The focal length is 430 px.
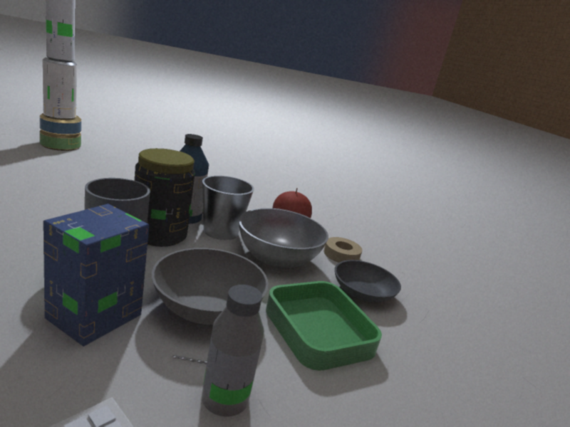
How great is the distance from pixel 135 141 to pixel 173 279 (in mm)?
704

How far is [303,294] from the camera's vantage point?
1.969ft

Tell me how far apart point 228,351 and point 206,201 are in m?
0.367

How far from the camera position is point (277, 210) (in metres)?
0.749

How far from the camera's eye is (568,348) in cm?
63.0

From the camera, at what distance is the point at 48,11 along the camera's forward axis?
0.868 m

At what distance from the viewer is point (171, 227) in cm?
65.2

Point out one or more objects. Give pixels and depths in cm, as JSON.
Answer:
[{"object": "bottle", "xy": [234, 353], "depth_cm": 37.3}, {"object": "can", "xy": [60, 141], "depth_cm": 95.7}, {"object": "tray", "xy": [322, 324], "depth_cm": 55.7}]

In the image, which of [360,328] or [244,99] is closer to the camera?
[360,328]

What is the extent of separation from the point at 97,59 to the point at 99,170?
1905mm

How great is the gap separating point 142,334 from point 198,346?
0.064 metres

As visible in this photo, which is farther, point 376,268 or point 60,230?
point 376,268

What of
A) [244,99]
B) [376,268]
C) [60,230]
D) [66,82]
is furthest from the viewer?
[244,99]

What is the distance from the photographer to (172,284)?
0.552 m

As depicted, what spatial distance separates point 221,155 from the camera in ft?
3.901

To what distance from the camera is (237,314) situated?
0.368 m

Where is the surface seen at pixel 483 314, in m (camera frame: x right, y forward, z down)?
(0.310, 0.672, 0.157)

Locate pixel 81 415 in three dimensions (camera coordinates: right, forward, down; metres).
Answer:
(-0.169, 0.357, 0.168)
